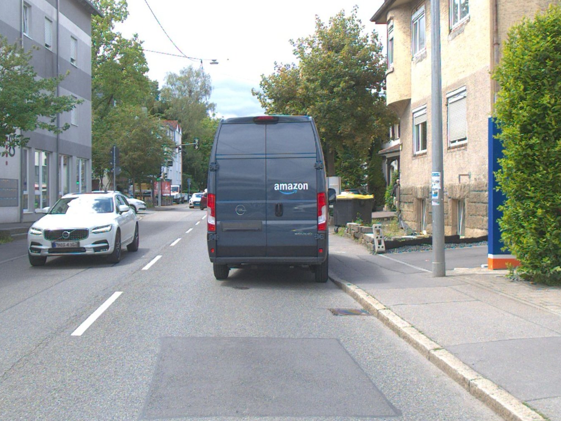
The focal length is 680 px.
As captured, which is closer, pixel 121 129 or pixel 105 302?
pixel 105 302

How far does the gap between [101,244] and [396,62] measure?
14269 millimetres

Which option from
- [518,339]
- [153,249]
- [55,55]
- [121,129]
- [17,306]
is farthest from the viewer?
[121,129]

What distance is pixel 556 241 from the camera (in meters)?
9.63

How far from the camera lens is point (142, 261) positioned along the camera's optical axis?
15.0 meters

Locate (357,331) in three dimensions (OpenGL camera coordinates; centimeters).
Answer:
(86, -129, -769)

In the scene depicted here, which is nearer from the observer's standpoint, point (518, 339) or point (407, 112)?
point (518, 339)

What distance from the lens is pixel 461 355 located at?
6.11 meters

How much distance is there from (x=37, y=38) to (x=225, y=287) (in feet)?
71.3

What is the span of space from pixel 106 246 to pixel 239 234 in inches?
178

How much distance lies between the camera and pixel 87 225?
14.1m

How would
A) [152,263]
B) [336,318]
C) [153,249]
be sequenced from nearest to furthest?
1. [336,318]
2. [152,263]
3. [153,249]

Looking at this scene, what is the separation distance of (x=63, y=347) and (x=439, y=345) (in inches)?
144

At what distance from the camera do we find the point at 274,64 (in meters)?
30.3

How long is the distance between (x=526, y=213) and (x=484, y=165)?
786 cm

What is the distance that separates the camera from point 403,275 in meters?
12.0

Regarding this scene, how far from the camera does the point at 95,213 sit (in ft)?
50.5

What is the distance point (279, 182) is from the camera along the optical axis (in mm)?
10925

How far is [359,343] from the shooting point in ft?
23.1

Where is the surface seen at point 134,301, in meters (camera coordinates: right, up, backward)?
(-2.02, -1.20, -9.32)

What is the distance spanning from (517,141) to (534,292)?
2.11m

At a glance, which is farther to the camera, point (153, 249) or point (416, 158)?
point (416, 158)

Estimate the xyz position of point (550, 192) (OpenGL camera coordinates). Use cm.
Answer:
(378, 24, -970)
